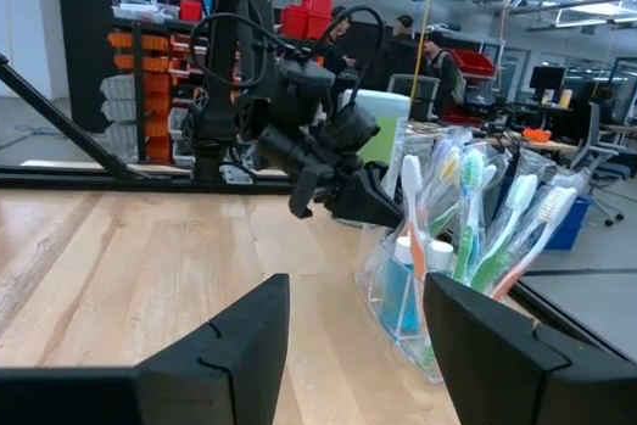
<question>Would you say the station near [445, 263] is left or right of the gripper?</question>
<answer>right</answer>
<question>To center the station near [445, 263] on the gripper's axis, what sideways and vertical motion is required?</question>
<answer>right: 8.7 cm, then down: 8.2 cm</answer>
